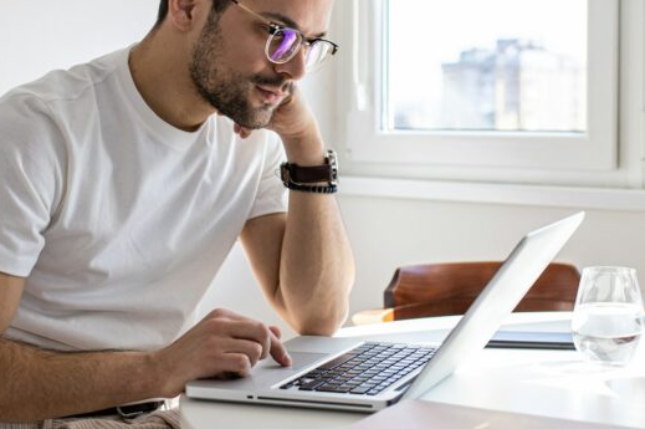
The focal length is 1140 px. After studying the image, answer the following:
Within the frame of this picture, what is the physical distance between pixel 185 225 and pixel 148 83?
0.23m

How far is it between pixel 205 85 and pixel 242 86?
6 cm

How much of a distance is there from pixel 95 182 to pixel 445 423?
29.5 inches

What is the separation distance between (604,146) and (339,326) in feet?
3.58

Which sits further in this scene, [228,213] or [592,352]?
[228,213]

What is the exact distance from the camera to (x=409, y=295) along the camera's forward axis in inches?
96.1

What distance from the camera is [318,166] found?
75.6 inches

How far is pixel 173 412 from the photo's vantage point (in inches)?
64.2

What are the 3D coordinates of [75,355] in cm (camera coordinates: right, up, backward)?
(-32, -18, -149)

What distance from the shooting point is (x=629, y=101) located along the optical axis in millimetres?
2663

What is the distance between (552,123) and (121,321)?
1492mm

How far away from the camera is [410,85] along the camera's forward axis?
3.18 m

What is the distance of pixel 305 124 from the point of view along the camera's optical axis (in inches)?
74.4

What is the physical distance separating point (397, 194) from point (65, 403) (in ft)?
5.61

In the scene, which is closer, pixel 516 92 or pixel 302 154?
pixel 302 154

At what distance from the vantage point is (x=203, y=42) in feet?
5.72

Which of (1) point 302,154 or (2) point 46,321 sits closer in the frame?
(2) point 46,321

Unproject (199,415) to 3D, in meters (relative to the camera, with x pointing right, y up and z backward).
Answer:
(-0.13, -0.22, -1.26)

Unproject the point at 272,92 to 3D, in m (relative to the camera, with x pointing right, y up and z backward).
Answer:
(-0.08, 0.19, -1.77)

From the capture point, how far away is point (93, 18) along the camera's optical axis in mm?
2699

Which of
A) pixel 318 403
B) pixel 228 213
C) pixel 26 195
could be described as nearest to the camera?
pixel 318 403

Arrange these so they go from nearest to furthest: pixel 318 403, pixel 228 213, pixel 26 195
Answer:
pixel 318 403, pixel 26 195, pixel 228 213

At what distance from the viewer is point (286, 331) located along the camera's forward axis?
3101 mm
